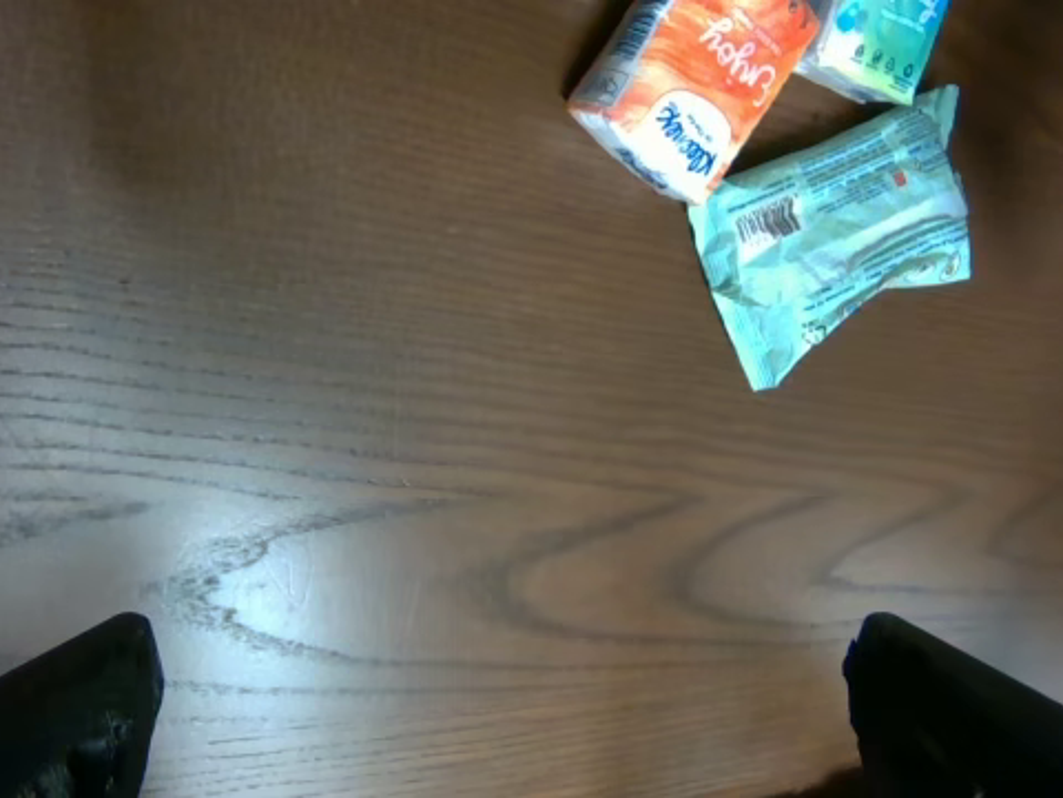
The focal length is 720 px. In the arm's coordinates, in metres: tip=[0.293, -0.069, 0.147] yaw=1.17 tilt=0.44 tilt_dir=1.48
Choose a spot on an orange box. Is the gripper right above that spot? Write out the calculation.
Orange box: pixel (685, 78)
Where the gripper would land: (295, 360)
Offset right in the image: about 0.117 m
Offset up in the image: about 0.086 m
Image right, in the arm's axes = (cos(yaw), sin(yaw)) = (cos(1.17), sin(1.17)) = (0.390, 0.921)
Image up, in the arm's axes = (-sin(yaw), cos(yaw)) = (-0.921, 0.390)
Move = offset right * image right + offset up * image up = 0.117 * (0.390, 0.921) + 0.086 * (-0.921, 0.390) = (-0.034, 0.141) m
New position = tip + move = (0.293, -0.069) + (-0.034, 0.141) = (0.259, 0.072) m
Distance to move = sqrt((-0.034)^2 + 0.141^2) = 0.145 m
Lined up (within 0.02 m)? 0.145 >= 0.02, so no
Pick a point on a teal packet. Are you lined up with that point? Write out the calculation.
Teal packet: pixel (833, 224)
Where the gripper would land: (295, 360)
Offset right in the image: about 0.188 m
Offset up in the image: about 0.041 m
Image right, in the arm's axes = (cos(yaw), sin(yaw)) = (cos(1.17), sin(1.17)) = (0.390, 0.921)
Image up, in the arm's axes = (-sin(yaw), cos(yaw)) = (-0.921, 0.390)
Move = offset right * image right + offset up * image up = 0.188 * (0.390, 0.921) + 0.041 * (-0.921, 0.390) = (0.036, 0.189) m
New position = tip + move = (0.293, -0.069) + (0.036, 0.189) = (0.329, 0.120) m
Distance to move = sqrt(0.036^2 + 0.189^2) = 0.192 m
Lined up (within 0.02 m)? 0.192 >= 0.02, so no
